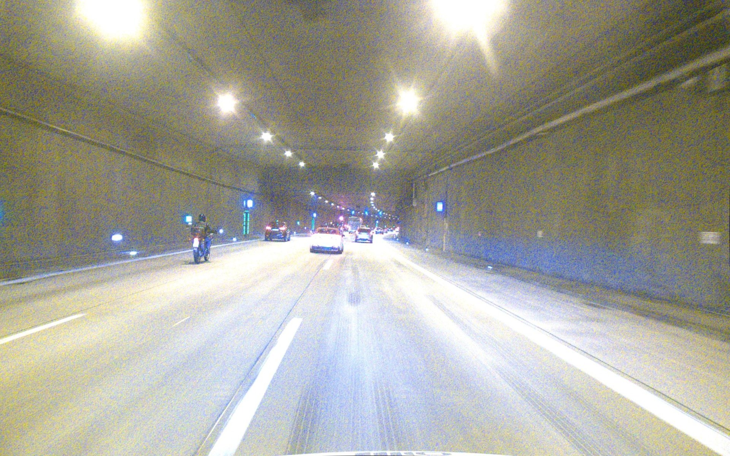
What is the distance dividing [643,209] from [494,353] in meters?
8.00

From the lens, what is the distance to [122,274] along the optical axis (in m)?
17.6

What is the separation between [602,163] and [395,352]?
10740 millimetres

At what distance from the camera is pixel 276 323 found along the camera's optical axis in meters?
9.55

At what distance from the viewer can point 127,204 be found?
86.1 feet

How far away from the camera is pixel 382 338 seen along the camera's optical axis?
8.47m

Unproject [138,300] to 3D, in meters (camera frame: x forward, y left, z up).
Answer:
(12.06, 4.56, -1.43)

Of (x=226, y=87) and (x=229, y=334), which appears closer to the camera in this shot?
(x=229, y=334)

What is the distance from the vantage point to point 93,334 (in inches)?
331

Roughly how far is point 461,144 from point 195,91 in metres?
15.4

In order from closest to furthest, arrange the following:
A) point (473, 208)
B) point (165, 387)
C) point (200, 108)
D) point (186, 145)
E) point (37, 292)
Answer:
point (165, 387)
point (37, 292)
point (200, 108)
point (473, 208)
point (186, 145)

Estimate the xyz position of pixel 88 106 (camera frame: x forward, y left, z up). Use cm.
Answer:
(2210, 1020, 405)

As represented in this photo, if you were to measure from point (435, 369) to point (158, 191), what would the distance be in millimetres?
26639

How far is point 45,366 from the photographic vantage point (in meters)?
6.56

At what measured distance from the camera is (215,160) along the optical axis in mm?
42722

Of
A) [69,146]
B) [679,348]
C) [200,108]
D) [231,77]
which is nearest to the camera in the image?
[679,348]

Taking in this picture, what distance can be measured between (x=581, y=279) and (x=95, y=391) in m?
14.4

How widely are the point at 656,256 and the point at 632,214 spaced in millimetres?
1425

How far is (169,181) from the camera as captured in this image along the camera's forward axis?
32189mm

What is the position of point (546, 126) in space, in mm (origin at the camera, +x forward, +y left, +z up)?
(19496, -5587, 2969)

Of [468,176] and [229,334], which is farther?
[468,176]

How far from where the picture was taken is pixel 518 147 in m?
24.1

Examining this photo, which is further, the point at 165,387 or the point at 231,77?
the point at 231,77
